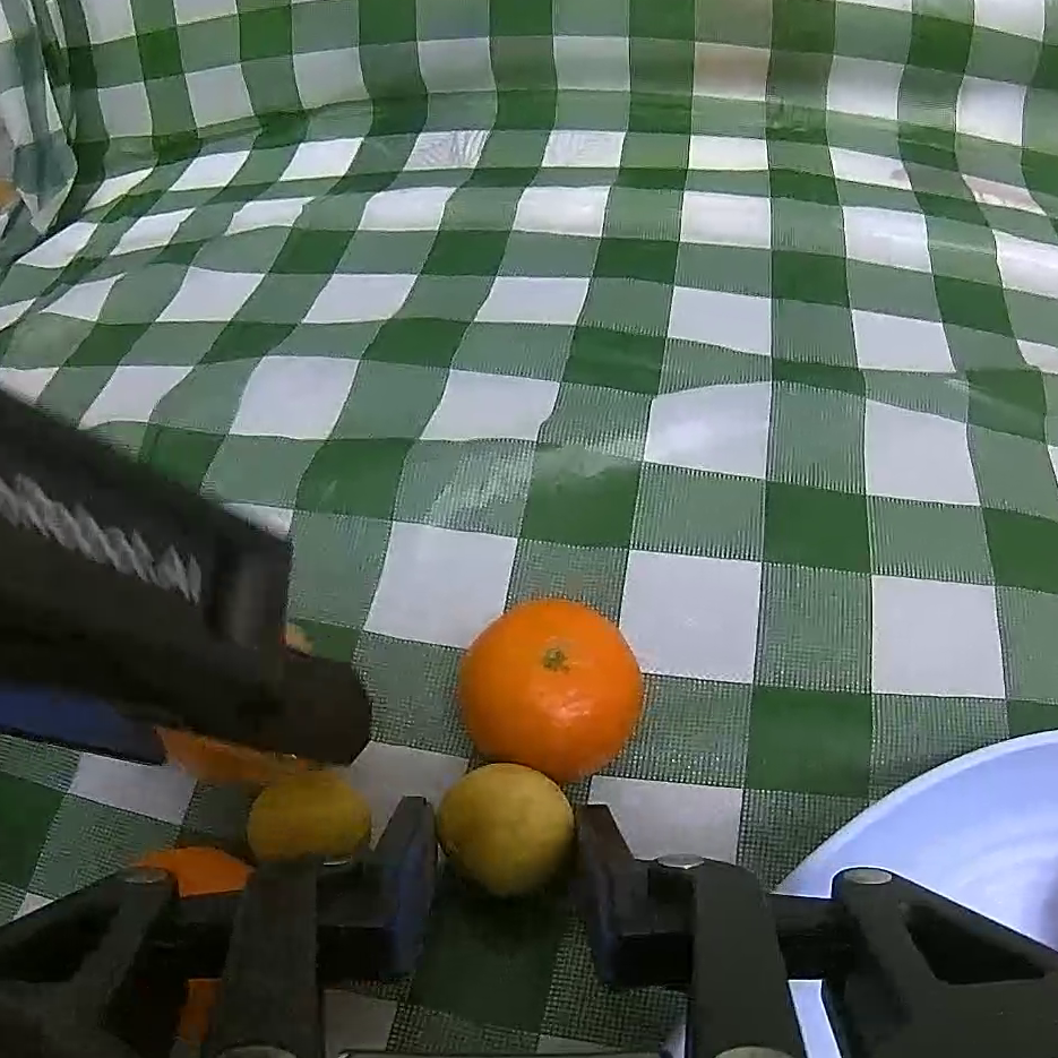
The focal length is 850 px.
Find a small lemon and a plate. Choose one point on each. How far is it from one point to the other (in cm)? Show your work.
Small lemon: at (508, 826), depth ~ 13.3 cm
Plate: at (1024, 805), depth ~ 14.1 cm
Difference across the image ~ 10.2 cm
Depth difference = 14.1 - 13.3 = 0.8 cm
Total distance = sqrt(difference across the image**2 + depth difference**2) = sqrt(10.2**2 + 0.8**2) = 10.2 cm
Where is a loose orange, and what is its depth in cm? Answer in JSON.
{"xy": [549, 685], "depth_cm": 16.4}
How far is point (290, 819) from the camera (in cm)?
15.6
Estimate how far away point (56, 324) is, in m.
0.286
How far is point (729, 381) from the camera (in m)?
0.233
